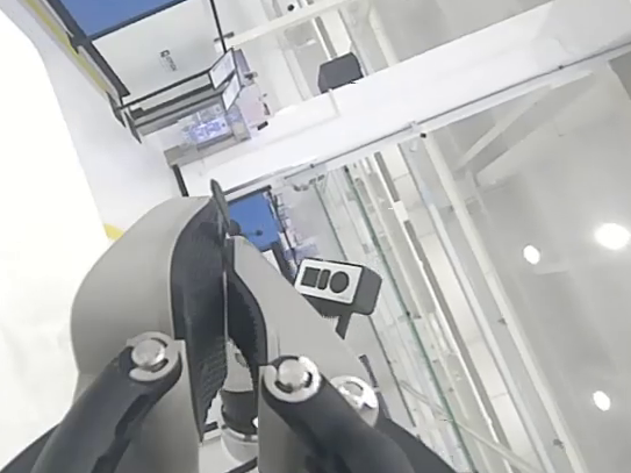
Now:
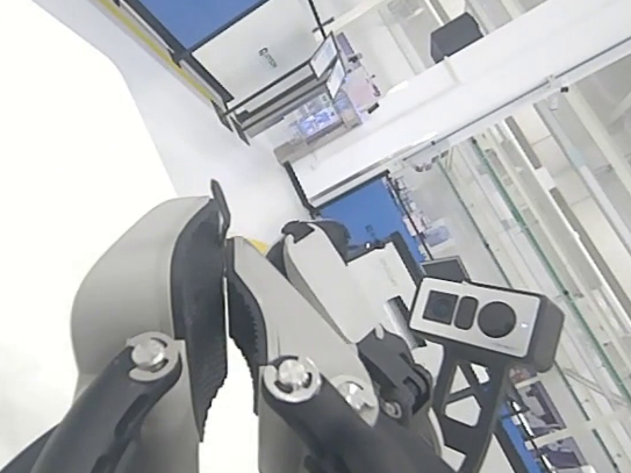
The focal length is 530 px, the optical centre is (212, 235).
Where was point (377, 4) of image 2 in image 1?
[275, 28]
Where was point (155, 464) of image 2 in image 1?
on the gripper
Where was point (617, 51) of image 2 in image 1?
[463, 108]
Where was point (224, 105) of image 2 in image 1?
[120, 99]
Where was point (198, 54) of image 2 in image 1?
[98, 43]
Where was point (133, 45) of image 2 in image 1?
[31, 23]
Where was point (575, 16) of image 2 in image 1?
[435, 73]
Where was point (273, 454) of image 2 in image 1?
on the gripper
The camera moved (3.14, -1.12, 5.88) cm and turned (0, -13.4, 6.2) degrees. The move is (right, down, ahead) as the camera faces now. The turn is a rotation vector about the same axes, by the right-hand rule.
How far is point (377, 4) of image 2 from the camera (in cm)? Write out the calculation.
In image 1: (275, 28)
Lens distortion: small
With the camera's turn undone = (275, 28) rotated by (0, 13.4, -6.2) degrees = (382, 4)
Shift in x = 382 - 377 = 5 px, too small to triangulate
Estimated depth ~ 422.5 cm
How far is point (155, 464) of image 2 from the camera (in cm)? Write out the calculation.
In image 1: it moves with the camera, so can't triangulate
Estimated depth ~ 9.6 cm
